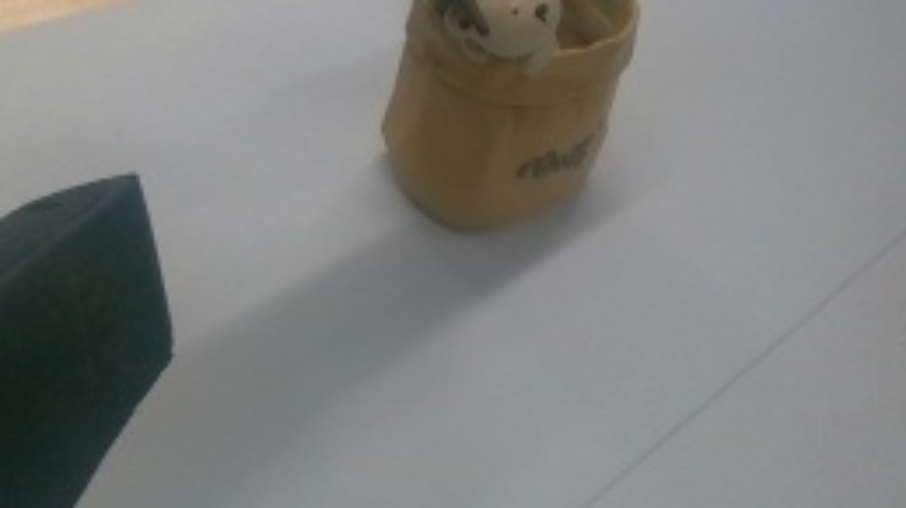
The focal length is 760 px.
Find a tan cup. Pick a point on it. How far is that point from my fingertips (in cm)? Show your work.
Where the fingertips would meet: at (523, 240), depth: about 10.8 cm
Tan cup: at (491, 127), depth: about 24.9 cm
Forward = object depth - fingertip depth = 24.9 - 10.8 = 14.1 cm
Right of the fingertips: about -0.4 cm
Down from the fingertips: about -4.3 cm
Straight-line distance = sqrt(forward^2 + right^2 + down^2) = sqrt(14.1^2 + (-0.4)^2 + (-4.3)^2) = 14.7 cm
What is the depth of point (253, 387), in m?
0.23
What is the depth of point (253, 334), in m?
0.24
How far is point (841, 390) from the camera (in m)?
0.27
